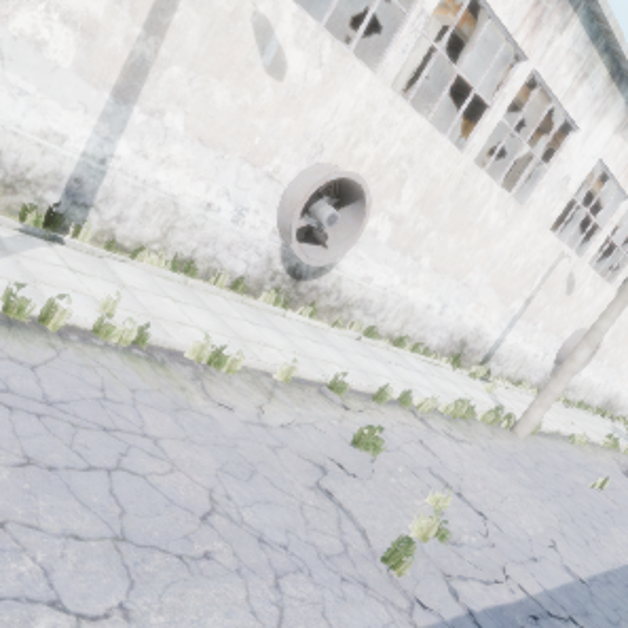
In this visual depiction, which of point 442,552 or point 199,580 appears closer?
point 199,580

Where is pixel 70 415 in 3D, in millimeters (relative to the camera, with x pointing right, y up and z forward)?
(-2516, -1096, 6993)

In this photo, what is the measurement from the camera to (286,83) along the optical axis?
13830 millimetres

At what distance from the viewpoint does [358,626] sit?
6.23 m

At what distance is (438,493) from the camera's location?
10.1m

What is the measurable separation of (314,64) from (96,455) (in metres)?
9.85

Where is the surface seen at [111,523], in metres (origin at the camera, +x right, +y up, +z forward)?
(-1.76, -1.85, 5.71)

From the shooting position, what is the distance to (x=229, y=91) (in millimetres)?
13171

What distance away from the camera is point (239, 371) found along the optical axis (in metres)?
11.0

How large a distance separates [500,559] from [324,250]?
8.64 meters

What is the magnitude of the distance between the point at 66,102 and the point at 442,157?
31.2 feet

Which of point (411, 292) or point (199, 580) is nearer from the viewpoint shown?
point (199, 580)

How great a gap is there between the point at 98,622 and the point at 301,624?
1.97 metres

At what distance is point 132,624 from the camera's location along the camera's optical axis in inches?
187

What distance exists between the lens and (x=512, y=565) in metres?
9.74

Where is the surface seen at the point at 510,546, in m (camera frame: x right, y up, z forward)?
(3.16, -3.77, 10.34)

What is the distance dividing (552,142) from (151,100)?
17023mm

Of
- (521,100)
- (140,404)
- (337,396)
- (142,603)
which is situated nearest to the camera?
(142,603)

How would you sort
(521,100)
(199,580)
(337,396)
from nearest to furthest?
(199,580), (337,396), (521,100)

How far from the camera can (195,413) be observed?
866 cm

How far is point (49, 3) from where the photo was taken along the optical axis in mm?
10703

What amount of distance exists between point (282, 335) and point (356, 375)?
74.4 inches

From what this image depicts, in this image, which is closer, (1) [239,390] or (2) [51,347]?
(2) [51,347]
